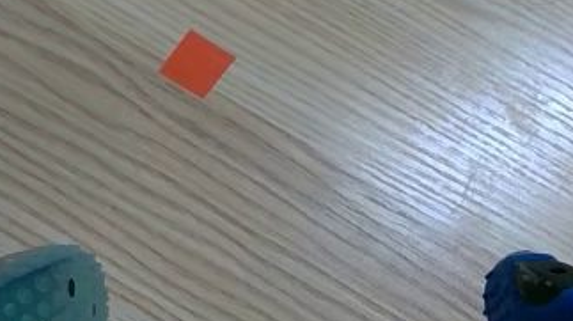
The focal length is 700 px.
The small orange-red square near (197, 64): how wide? [centimetres] about 1.9 cm
